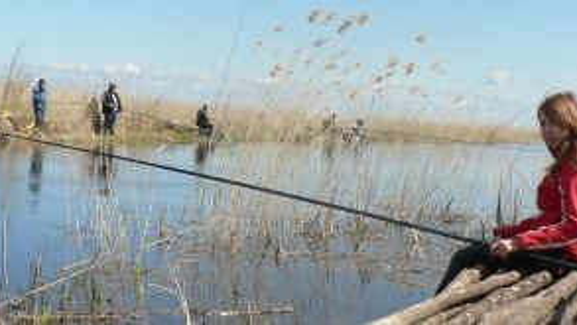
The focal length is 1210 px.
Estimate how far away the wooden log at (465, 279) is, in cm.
494.1
